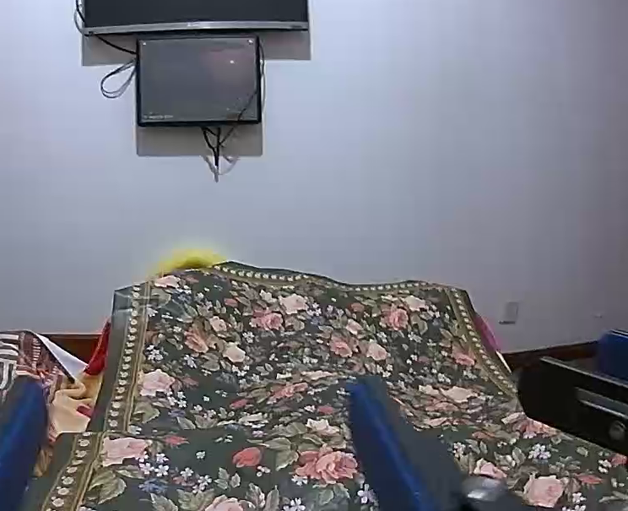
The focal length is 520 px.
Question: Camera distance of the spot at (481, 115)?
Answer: 184.1 cm, roughly.

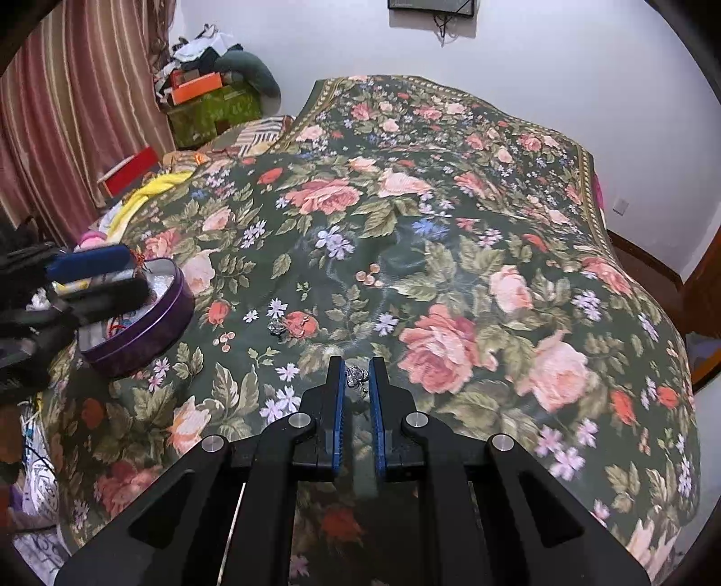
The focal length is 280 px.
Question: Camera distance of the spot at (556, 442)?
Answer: 8.5 cm, roughly.

